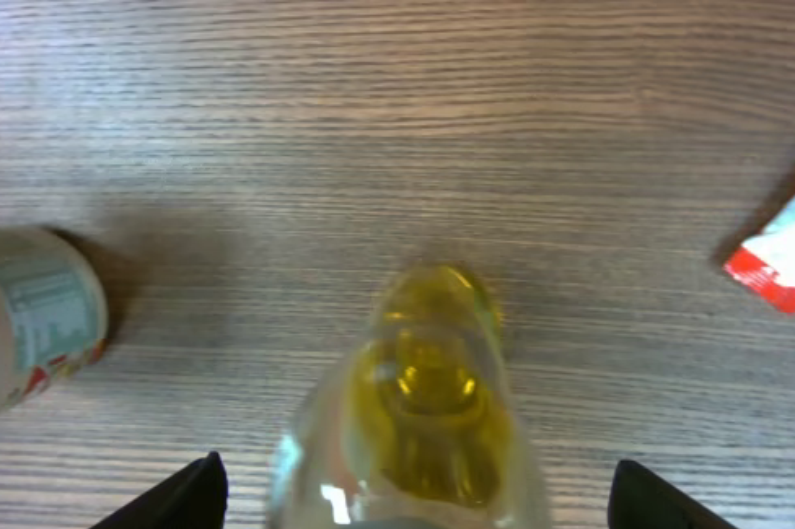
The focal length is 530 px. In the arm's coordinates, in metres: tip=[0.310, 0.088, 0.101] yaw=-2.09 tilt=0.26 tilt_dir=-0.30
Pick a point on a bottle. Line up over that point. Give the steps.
Bottle: at (4, 303)
Going straight down, the gripper lands at: (435, 332)
Offset right in the image ≈ -0.134 m
Offset up in the image ≈ 0.019 m
Image right, in the arm's axes = (cos(yaw), sin(yaw)) = (cos(-2.09), sin(-2.09)) = (-0.496, -0.868)
Image up, in the arm's axes = (-sin(yaw), cos(yaw)) = (0.868, -0.496)
Move = offset right × image right + offset up × image up = -0.134 × (-0.496, -0.868) + 0.019 × (0.868, -0.496) = (0.083, 0.107) m
New position = tip + move = (0.310, 0.088) + (0.083, 0.107) = (0.393, 0.195) m
Distance to move = √(0.083² + 0.107²) = 0.135 m
Lined up before the move (within 0.02 m)? 0.135 ≥ 0.02, so no
